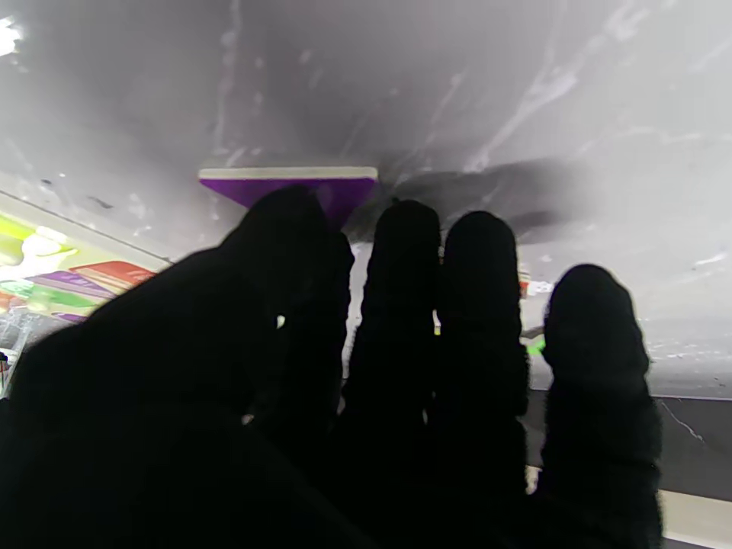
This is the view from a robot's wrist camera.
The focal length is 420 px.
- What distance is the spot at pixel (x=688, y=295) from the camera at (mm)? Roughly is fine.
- 155mm
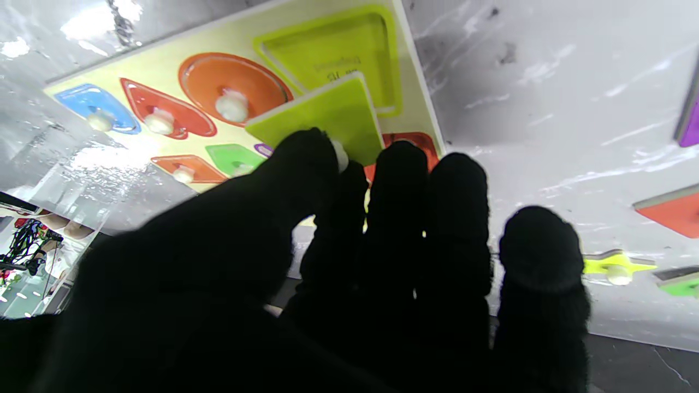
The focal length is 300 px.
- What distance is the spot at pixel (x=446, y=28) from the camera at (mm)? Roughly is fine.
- 92mm
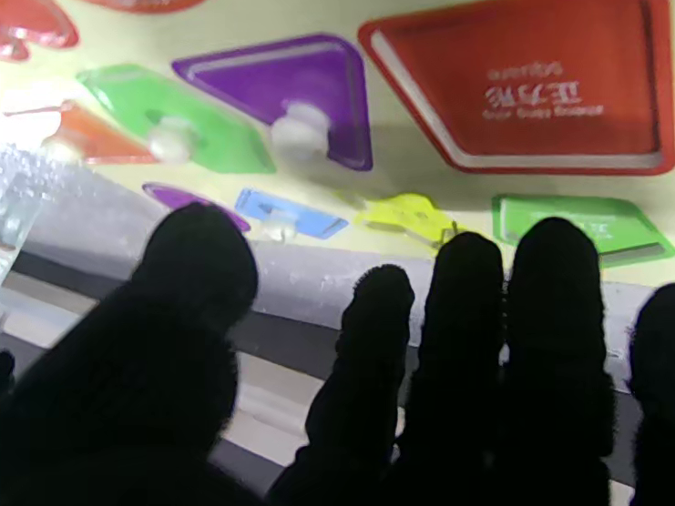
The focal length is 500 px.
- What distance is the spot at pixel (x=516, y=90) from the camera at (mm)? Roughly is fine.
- 93mm
